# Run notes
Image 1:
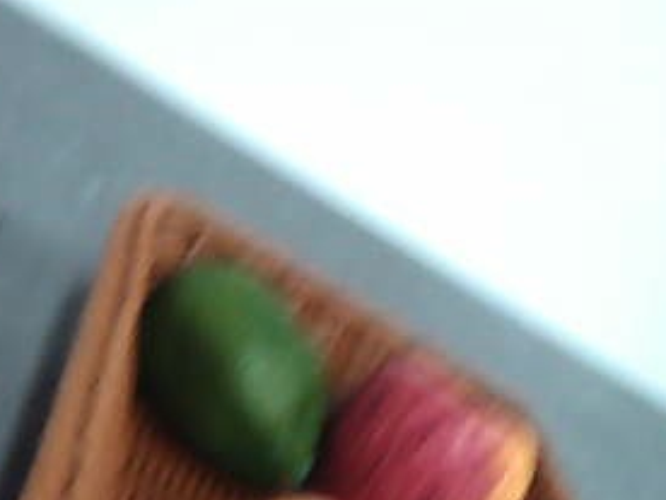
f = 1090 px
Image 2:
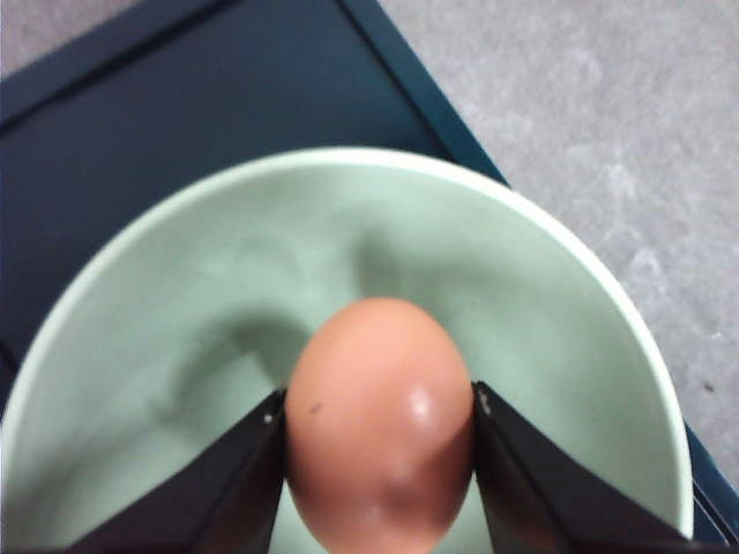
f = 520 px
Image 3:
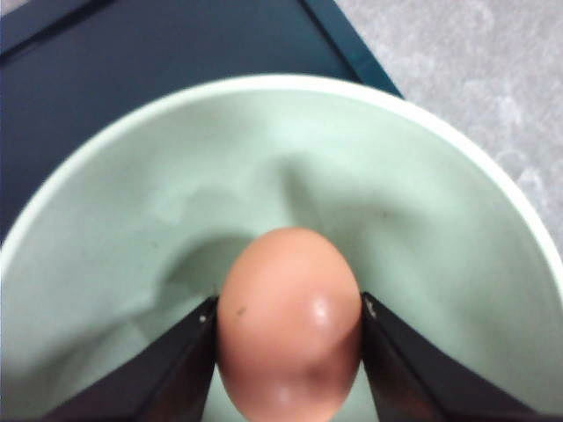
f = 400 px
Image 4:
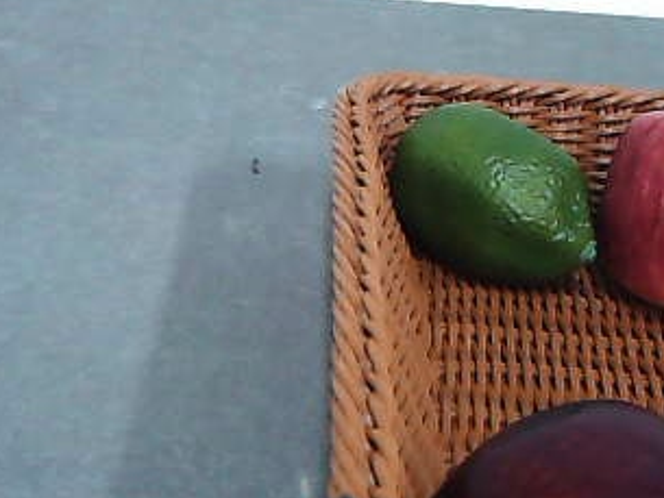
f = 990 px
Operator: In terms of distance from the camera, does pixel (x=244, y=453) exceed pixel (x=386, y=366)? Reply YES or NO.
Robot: YES
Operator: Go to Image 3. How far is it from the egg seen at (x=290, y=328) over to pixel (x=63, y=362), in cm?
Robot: 6.1cm
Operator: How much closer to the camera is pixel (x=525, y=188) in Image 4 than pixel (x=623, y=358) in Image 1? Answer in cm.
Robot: 49.4cm
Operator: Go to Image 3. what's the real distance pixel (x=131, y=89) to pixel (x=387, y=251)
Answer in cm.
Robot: 10.9cm
